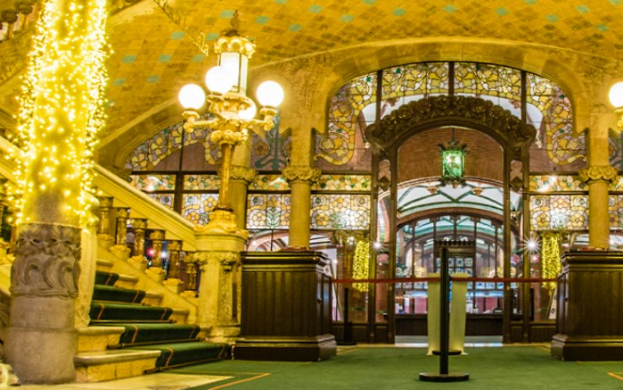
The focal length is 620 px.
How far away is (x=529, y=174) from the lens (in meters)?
11.3

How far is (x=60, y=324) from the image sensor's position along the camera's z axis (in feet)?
15.3

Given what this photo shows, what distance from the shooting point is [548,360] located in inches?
246

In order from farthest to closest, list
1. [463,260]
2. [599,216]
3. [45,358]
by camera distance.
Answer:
[463,260] → [599,216] → [45,358]

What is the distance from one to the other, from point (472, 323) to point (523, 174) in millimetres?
3034

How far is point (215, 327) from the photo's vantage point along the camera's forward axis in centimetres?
720

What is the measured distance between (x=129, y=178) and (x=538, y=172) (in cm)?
808

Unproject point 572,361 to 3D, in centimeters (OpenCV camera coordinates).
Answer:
(272, 174, 607)

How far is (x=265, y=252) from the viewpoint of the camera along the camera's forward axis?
7.10 metres

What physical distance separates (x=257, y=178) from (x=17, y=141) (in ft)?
22.5

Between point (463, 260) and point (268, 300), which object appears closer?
point (268, 300)

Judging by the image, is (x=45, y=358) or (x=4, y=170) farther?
(x=4, y=170)

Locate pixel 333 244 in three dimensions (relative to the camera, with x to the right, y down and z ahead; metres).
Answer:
(0.51, 0.94, 11.92)

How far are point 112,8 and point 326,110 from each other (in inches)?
270

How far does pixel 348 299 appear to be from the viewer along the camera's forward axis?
10.7 meters

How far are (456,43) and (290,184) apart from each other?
4254mm

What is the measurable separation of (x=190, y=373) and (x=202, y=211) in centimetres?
788

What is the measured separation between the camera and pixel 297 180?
1184 centimetres

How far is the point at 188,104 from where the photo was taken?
748cm

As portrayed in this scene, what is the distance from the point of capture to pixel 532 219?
11.3 m

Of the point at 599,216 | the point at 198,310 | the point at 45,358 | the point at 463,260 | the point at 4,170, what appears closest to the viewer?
the point at 45,358

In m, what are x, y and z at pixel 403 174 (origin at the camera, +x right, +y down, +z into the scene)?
(1.95, -0.42, 12.67)

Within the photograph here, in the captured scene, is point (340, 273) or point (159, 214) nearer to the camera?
point (159, 214)
